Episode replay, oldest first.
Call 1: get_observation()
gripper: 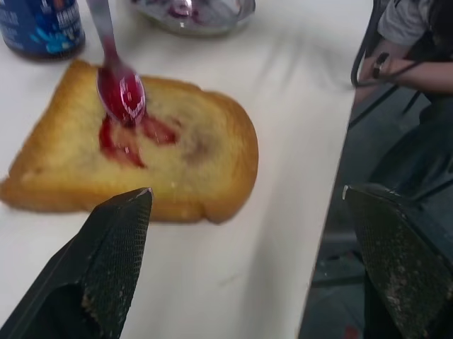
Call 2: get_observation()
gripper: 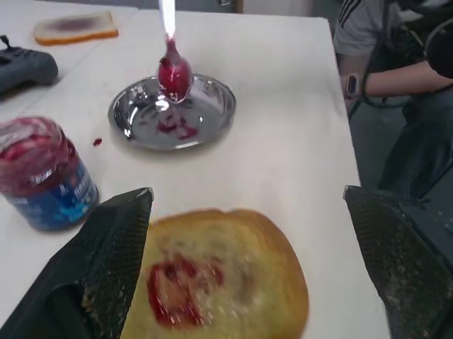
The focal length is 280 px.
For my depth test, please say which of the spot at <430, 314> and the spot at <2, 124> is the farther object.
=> the spot at <2, 124>
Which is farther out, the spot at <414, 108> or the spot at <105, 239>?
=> the spot at <414, 108>
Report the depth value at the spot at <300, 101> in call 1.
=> 259 mm
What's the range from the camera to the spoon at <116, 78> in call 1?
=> 174 mm
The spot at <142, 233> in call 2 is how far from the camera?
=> 88 mm
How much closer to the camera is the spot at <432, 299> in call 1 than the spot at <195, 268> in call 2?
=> 127 mm
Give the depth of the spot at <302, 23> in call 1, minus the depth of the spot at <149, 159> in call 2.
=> 61 mm
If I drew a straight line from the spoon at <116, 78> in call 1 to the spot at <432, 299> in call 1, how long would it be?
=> 182 mm
